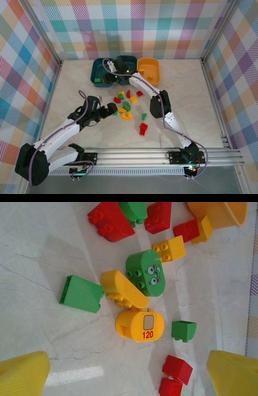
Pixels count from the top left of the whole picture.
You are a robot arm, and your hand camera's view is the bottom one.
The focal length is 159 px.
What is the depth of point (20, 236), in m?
0.142
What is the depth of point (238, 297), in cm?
52.3
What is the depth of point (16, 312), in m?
0.142
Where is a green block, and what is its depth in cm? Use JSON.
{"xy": [81, 294], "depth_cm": 16.4}
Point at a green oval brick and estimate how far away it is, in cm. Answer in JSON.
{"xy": [145, 272], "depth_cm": 19.9}
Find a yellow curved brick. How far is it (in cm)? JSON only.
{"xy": [123, 288], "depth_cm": 17.8}
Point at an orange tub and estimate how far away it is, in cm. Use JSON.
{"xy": [217, 214], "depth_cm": 28.9}
